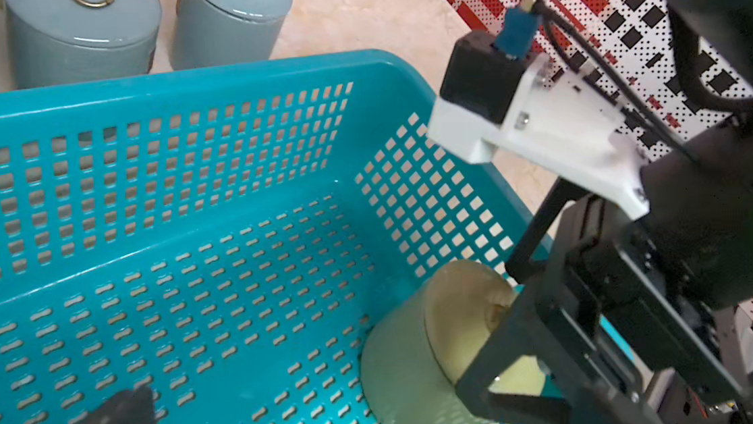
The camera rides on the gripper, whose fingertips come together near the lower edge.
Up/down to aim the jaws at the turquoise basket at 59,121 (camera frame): up
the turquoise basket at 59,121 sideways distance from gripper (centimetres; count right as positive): -12.9
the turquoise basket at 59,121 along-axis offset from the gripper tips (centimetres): 11.8
